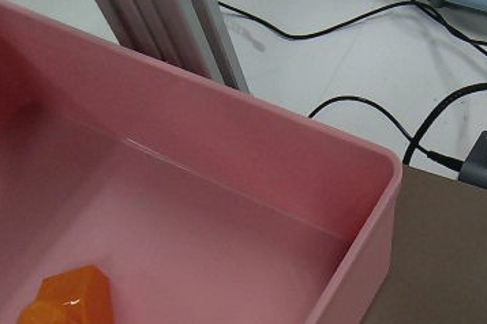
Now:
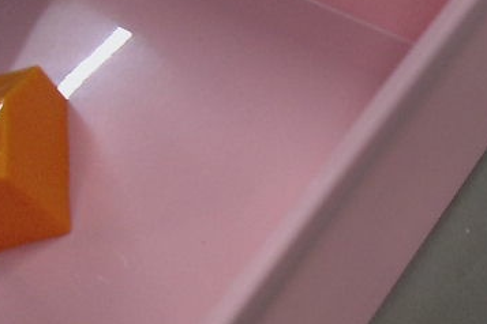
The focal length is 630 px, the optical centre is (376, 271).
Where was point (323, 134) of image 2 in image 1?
[274, 294]
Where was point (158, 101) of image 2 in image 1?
[167, 276]
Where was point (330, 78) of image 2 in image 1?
[276, 256]
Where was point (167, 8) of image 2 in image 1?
[166, 209]
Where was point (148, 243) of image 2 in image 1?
out of view
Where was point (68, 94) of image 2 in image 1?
[107, 274]
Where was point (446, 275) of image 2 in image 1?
out of view
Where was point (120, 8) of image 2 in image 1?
[134, 210]
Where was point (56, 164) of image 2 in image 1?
out of view
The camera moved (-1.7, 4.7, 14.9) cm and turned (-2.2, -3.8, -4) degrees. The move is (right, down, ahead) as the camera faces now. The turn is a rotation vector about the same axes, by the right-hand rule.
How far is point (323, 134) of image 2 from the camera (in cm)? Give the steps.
Match in image 1: (274, 294)
Lens distortion: small
Corrected for the turn = (274, 294) rotated by (2.2, 3.8, 4) degrees = (316, 264)
Shift in y = 264 - 134 = 130 px
Pixels from centre = 264 - 271 = -7 px
Depth = (focal length * move down - pixels from centre * move ahead) / shift = (630 * 4.7 - (-7) * 14.9) / 130 = (2961 - (-104.3)) / 130 = 3065.3 / 130 = 23.6 cm
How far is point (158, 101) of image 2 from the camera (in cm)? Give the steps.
Match in image 1: (167, 276)
Lens distortion: small
Corrected for the turn = (167, 276) rotated by (2.2, 3.8, 4) degrees = (213, 239)
Shift in y = 239 - 101 = 138 px
Pixels from centre = 239 - 271 = -32 px
Depth = (focal length * move down - pixels from centre * move ahead) / shift = (630 * 4.7 - (-32) * 14.9) / 138 = (2961 - (-476.8)) / 138 = 3437.8 / 138 = 24.9 cm
